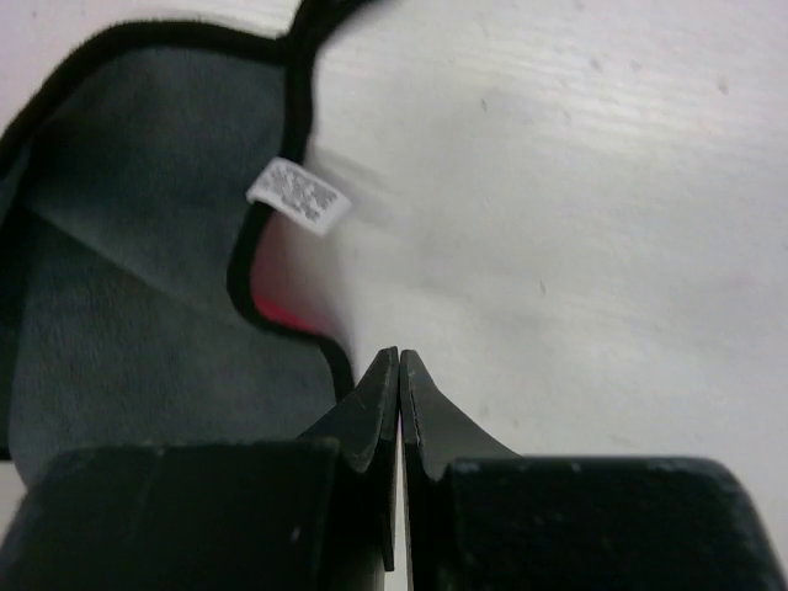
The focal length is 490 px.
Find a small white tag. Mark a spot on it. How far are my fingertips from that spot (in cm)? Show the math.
Where the fingertips would meet: at (399, 361), depth ~ 14.9 cm
Small white tag: at (288, 187), depth ~ 20.1 cm
Ahead = object depth - fingertip depth = 20.1 - 14.9 = 5.2 cm
Right of the fingertips ~ -4.6 cm
Down from the fingertips ~ -6.6 cm
Straight-line distance = sqrt(ahead**2 + right**2 + down**2) = sqrt(5.2**2 + (-4.6)**2 + (-6.6)**2) = 9.6 cm
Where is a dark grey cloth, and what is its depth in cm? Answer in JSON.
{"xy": [127, 341], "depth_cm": 21.8}
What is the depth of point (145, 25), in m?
0.187
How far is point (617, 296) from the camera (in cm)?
19.5
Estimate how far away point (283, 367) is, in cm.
22.4
